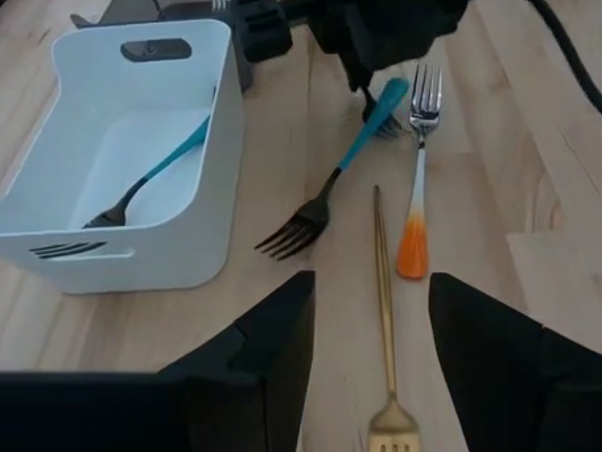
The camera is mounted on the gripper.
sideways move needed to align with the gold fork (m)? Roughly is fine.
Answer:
0.02 m right
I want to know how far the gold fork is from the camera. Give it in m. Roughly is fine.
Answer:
0.23 m
